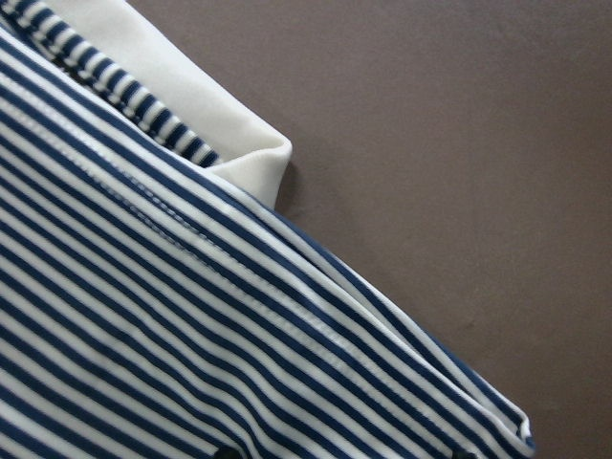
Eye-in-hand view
The estimated depth of the spot at pixel [552, 209] from the camera is 16.3 cm.
The spot at pixel [241, 427] appears at a camera distance of 13.8 cm.
The spot at pixel [34, 285] has a depth from the camera of 13.6 cm.
